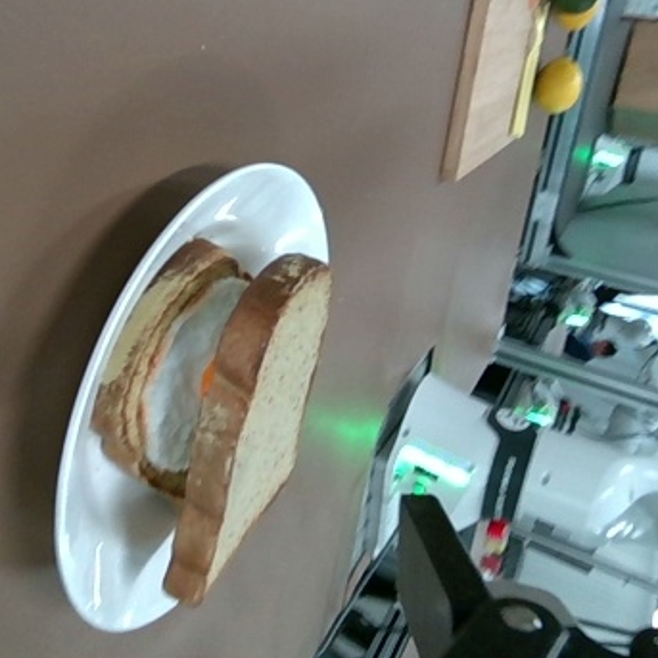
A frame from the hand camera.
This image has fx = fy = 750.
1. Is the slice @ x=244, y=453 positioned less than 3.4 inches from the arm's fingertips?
no
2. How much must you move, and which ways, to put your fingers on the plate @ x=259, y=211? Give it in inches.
1 right / 2 up / 8 forward
